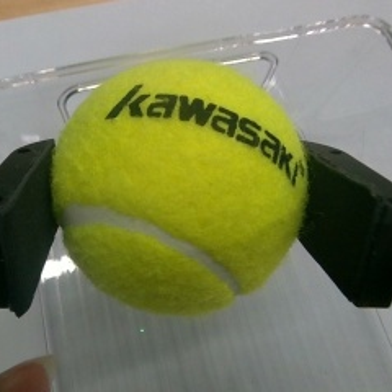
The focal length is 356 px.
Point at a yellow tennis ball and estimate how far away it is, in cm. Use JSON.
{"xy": [180, 185], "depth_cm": 7.6}
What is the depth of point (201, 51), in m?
0.13
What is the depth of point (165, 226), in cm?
7.7
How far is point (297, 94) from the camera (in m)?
0.20
